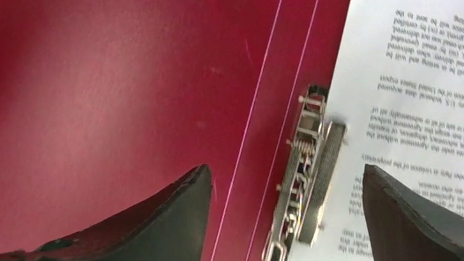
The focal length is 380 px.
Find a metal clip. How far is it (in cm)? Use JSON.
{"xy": [315, 143], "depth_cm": 20.2}
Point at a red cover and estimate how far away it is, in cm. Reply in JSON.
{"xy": [128, 35], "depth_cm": 19.3}
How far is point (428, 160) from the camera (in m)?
0.21
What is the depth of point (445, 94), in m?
0.21
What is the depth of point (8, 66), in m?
0.19
